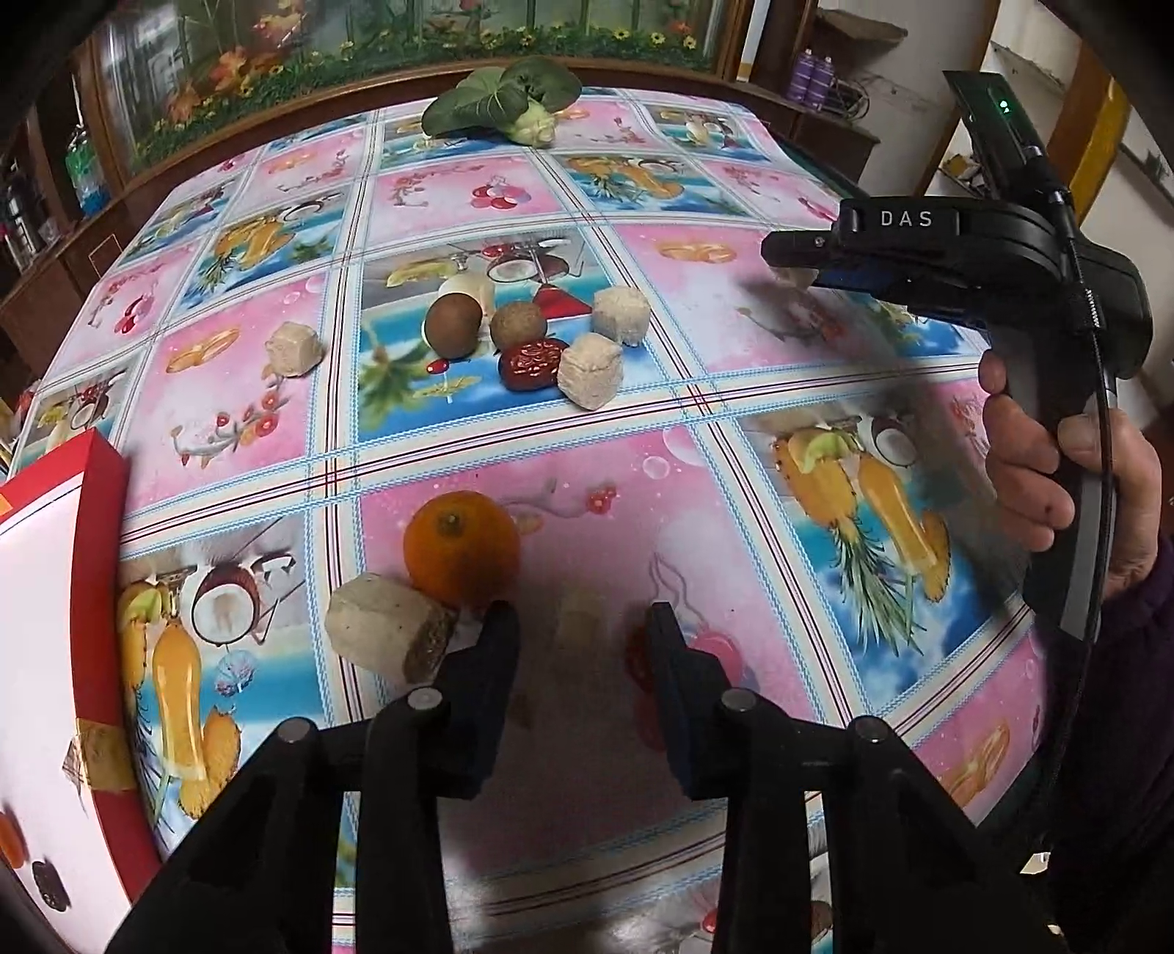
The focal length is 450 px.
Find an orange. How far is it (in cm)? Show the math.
Position in the image: (462, 544)
Opposite edges: (403, 550), (519, 550)
Span in pixels = 519 − 403 = 116 px
Real span ≈ 3.1 cm
Depth = focal length × real span ÷ span in pixels = 450 × 3.1 ÷ 116 = 12.0 cm
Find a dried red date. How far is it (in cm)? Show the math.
Position in the image: (527, 365)
Opposite edges: (499, 373), (560, 359)
Span in pixels = √((560 − 499)² + (373 − 359)²) = 63 px
Real span ≈ 2.3 cm
Depth = focal length × real span ÷ span in pixels = 450 × 2.3 ÷ 63 = 16.4 cm
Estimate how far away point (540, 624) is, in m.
0.129
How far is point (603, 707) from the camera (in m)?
0.118
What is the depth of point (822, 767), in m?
0.062
